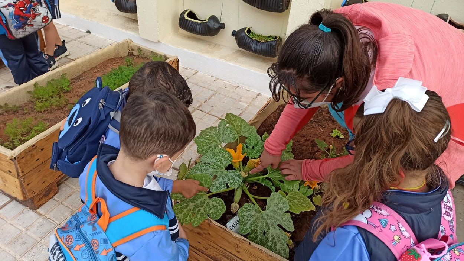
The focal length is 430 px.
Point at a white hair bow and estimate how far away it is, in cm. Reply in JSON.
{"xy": [398, 92], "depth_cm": 86.7}
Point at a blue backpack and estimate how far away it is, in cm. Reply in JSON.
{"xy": [84, 130], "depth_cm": 122.4}
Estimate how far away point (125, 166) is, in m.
1.023
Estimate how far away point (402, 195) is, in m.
0.924
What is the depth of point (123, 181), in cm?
102.6
